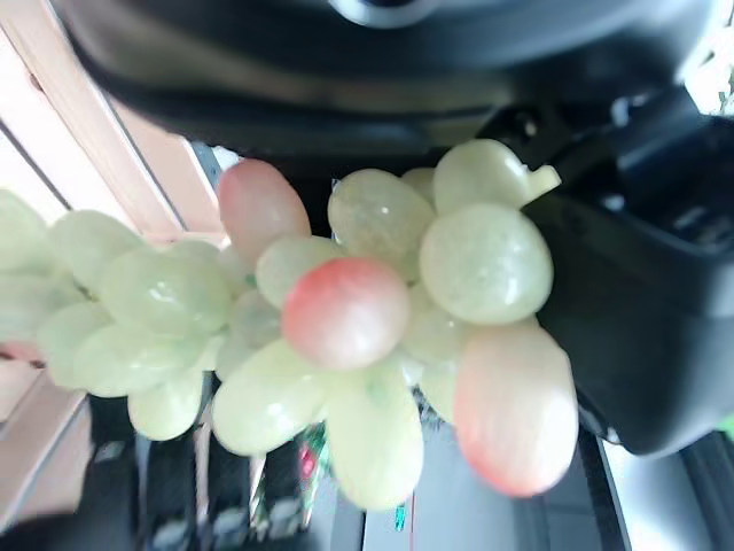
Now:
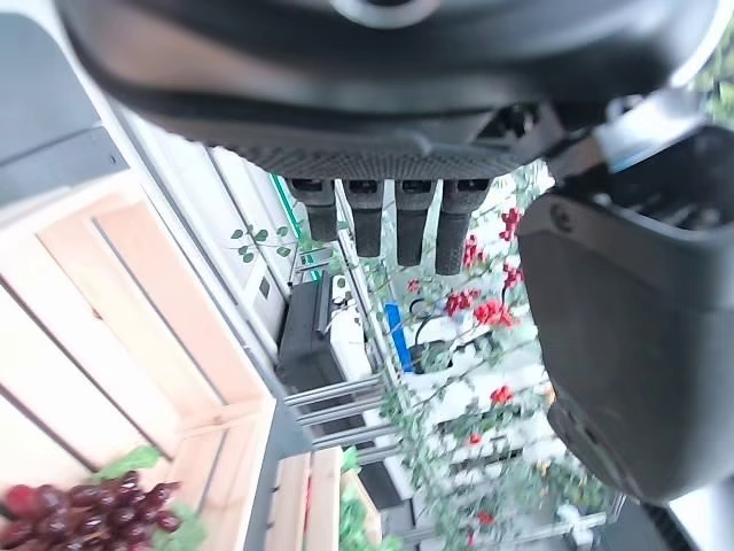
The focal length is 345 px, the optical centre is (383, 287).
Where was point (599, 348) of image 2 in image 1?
on the gripper
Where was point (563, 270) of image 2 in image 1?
on the gripper
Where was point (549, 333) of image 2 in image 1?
on the gripper
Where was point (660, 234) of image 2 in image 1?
on the gripper
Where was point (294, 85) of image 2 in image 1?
on the gripper
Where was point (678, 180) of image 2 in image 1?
on the gripper
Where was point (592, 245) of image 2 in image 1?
on the gripper
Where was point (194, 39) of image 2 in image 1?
on the gripper
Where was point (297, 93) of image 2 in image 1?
on the gripper
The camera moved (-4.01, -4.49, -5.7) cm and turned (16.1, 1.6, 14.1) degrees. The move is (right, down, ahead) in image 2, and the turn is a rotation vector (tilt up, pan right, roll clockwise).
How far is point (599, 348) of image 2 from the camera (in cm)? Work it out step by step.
In image 1: it moves with the camera, so can't triangulate
Depth by eye: about 7.7 cm
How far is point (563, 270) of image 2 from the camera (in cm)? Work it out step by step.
In image 1: it moves with the camera, so can't triangulate
Depth by eye: about 7.6 cm
